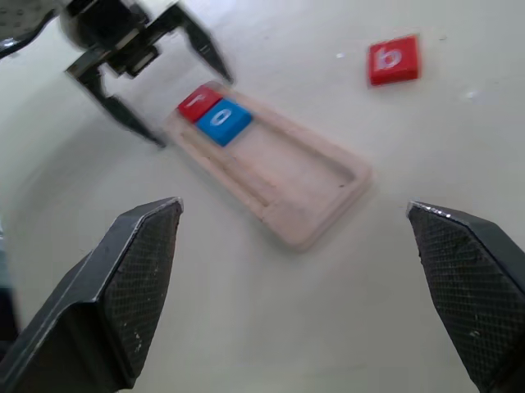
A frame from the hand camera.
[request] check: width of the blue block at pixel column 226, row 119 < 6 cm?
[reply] Yes.
